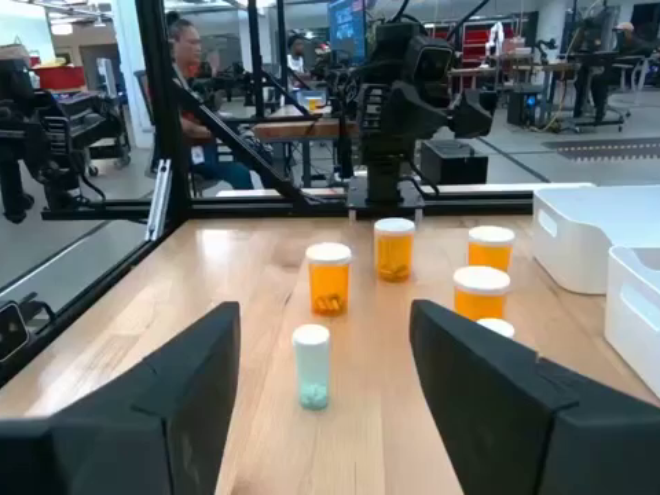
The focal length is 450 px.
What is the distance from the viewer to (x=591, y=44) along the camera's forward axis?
4609mm

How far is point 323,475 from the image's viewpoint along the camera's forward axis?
0.283m

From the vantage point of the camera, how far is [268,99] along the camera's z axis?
2189mm

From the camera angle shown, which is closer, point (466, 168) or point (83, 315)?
point (83, 315)

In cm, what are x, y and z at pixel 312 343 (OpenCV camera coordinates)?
(-1.3, 6.9, 32.1)

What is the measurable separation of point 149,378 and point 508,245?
18.55 inches

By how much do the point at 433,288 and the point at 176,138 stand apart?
0.507 m

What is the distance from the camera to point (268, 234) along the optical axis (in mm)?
721

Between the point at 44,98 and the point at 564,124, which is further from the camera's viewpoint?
the point at 564,124

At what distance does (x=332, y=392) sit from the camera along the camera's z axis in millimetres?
357

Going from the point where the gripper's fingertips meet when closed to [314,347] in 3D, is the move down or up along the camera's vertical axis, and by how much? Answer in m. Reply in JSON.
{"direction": "down", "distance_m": 0.053}

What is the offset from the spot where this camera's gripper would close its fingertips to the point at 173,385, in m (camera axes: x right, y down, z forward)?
(-0.024, 0.002, -0.046)

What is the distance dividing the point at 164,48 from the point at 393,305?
0.556 m

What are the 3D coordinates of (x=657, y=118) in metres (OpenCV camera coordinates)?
(3.413, -1.344, 4.909)

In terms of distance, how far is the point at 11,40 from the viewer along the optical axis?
3.876m

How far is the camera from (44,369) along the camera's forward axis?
384 millimetres

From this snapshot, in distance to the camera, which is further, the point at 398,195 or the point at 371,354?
the point at 398,195

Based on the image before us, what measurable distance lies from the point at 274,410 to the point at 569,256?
34.9 centimetres

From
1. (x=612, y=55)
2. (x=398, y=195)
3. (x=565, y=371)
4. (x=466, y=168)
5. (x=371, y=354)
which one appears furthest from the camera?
(x=612, y=55)

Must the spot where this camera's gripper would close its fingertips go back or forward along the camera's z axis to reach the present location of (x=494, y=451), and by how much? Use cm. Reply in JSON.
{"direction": "back", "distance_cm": 3.2}

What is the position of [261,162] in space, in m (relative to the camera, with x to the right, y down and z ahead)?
(-0.124, -0.152, 0.792)

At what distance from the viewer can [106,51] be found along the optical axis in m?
4.261

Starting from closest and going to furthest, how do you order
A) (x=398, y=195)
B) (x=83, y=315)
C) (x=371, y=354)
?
(x=371, y=354) → (x=83, y=315) → (x=398, y=195)

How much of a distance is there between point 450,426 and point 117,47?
513.4cm

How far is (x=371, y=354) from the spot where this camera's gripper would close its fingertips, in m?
0.311

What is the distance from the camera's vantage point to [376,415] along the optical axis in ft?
1.091

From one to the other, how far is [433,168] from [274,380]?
2246 mm
